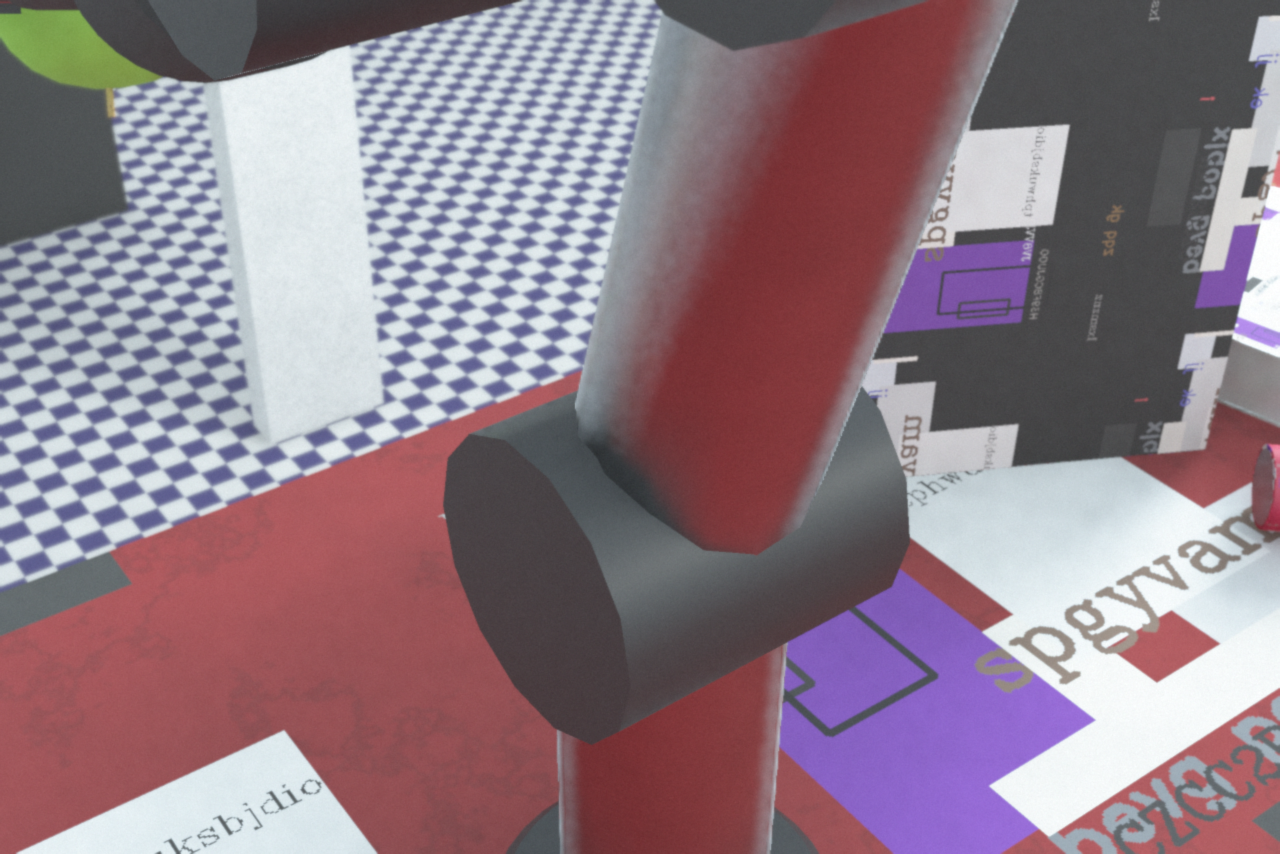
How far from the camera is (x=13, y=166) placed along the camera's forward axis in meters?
2.520

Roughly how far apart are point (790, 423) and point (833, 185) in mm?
61

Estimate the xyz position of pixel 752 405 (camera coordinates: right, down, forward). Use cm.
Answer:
(2.1, -0.4, 31.5)

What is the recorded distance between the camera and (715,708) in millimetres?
386

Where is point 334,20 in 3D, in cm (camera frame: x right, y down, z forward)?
(-6.2, -8.2, 33.9)

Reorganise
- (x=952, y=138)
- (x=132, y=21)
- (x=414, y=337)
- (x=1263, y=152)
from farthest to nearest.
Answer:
(x=414, y=337), (x=1263, y=152), (x=132, y=21), (x=952, y=138)

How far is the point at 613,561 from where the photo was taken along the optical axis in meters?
0.338

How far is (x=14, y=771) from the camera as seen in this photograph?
54.3 cm

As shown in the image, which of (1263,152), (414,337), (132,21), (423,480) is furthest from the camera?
(414,337)

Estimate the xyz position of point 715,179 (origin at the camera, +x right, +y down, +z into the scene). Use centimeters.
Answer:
(1.3, -4.2, 28.2)

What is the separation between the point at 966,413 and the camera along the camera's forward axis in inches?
26.07

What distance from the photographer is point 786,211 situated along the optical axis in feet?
0.921

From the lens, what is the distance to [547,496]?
1.132ft

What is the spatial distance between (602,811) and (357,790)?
15.3cm

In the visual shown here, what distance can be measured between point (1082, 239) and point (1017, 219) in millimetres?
29

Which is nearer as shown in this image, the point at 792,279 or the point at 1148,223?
the point at 792,279

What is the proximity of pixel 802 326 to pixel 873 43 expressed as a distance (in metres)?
0.062

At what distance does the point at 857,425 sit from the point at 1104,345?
31.3 cm

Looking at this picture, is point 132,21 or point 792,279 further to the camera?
point 132,21

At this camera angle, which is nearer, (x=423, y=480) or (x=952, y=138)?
(x=952, y=138)

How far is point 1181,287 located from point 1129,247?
3.1 centimetres

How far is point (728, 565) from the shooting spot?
351 mm

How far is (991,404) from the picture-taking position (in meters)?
0.662
